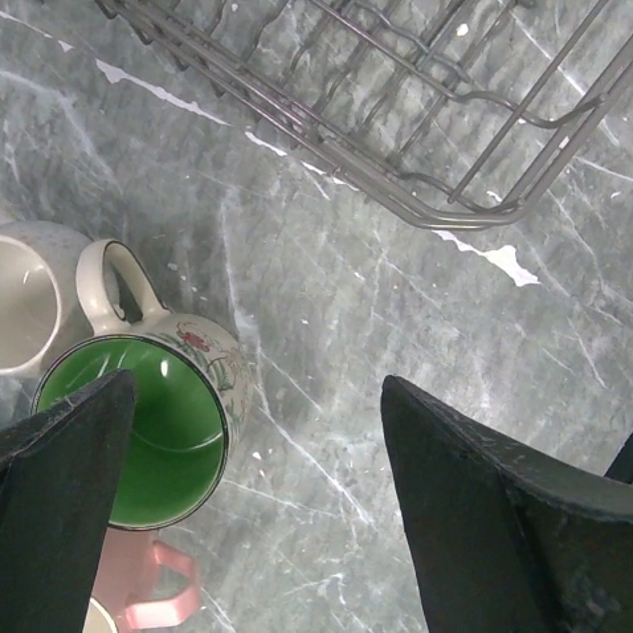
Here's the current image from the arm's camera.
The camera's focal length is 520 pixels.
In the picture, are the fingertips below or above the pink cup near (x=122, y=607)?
above
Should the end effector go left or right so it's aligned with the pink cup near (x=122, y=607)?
left
